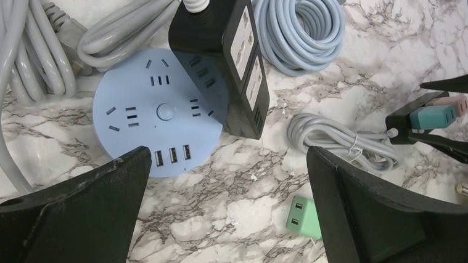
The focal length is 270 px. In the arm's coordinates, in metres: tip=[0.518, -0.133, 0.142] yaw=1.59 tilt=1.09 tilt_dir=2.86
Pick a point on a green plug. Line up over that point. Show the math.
Green plug: pixel (303, 224)
Going straight down, the gripper lands at: (180, 153)
Offset right in the image ≈ 0.145 m
Offset up in the image ≈ -0.079 m
Image right, in the arm's axes = (cos(yaw), sin(yaw)) = (cos(1.59), sin(1.59)) = (-0.019, 1.000)
Image up, in the arm's axes = (-sin(yaw), cos(yaw)) = (-1.000, -0.019)
Move = offset right × image right + offset up × image up = 0.145 × (-0.019, 1.000) + (-0.079) × (-1.000, -0.019) = (0.076, 0.147) m
New position = tip + move = (0.518, -0.133) + (0.076, 0.147) = (0.594, 0.014) m
Length of the move = √(0.076² + 0.147²) = 0.165 m
Lined up already (within 0.02 m)? 0.165 ≥ 0.02, so no
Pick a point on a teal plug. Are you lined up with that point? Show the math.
Teal plug: pixel (431, 117)
Going straight down, the gripper lands at: (180, 153)
Offset right in the image ≈ 0.355 m
Offset up in the image ≈ 0.050 m
Image right, in the arm's axes = (cos(yaw), sin(yaw)) = (cos(1.59), sin(1.59)) = (-0.019, 1.000)
Image up, in the arm's axes = (-sin(yaw), cos(yaw)) = (-1.000, -0.019)
Move = offset right × image right + offset up × image up = 0.355 × (-0.019, 1.000) + 0.050 × (-1.000, -0.019) = (-0.057, 0.354) m
New position = tip + move = (0.518, -0.133) + (-0.057, 0.354) = (0.461, 0.221) m
Length of the move = √((-0.057)² + 0.354²) = 0.359 m
Lined up (within 0.02 m)? 0.359 ≥ 0.02, so no
